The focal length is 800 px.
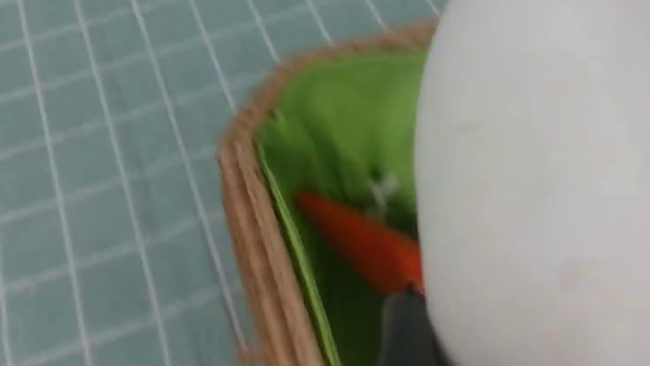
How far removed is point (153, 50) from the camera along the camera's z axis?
0.590 meters

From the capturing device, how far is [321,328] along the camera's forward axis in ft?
1.039

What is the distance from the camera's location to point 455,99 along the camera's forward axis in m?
0.099

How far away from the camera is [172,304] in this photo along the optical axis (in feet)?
1.505

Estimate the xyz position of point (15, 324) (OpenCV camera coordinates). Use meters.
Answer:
(-0.176, 0.080, 0.458)

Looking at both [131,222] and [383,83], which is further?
[131,222]

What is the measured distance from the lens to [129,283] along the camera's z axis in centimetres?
46.9

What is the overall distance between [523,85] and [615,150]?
0.043 feet

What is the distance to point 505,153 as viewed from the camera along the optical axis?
0.091m

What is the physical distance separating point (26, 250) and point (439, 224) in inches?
17.21

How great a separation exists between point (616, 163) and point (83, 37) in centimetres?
57.4

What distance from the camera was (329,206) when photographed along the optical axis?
1.266 feet

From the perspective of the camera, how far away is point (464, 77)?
0.098m

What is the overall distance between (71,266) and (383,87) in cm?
22.5

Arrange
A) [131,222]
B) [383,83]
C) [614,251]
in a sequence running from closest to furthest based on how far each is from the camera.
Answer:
1. [614,251]
2. [383,83]
3. [131,222]

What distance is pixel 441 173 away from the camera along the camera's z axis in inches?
3.95

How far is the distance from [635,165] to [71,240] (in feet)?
1.483

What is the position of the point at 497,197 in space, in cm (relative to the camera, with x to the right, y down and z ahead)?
(2.0, 0.2, 9.2)

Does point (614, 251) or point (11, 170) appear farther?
point (11, 170)

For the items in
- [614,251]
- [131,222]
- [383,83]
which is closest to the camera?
[614,251]

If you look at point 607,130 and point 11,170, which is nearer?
point 607,130

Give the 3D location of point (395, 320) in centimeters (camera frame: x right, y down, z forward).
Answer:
(0.9, 1.8, 10.4)

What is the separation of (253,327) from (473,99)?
1.200ft
